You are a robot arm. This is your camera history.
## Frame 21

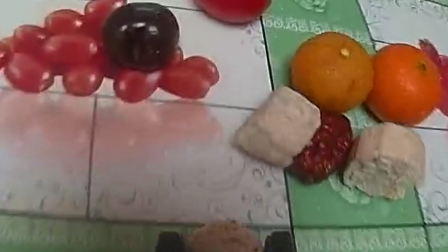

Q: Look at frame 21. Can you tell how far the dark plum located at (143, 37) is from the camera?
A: 6in.
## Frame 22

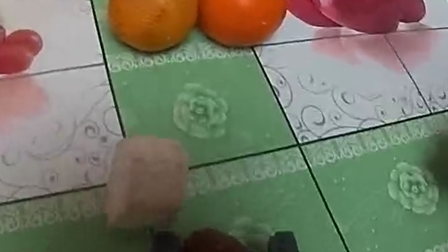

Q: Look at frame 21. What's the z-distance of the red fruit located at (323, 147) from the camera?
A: 6in.
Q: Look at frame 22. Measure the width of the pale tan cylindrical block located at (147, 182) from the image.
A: 1in.
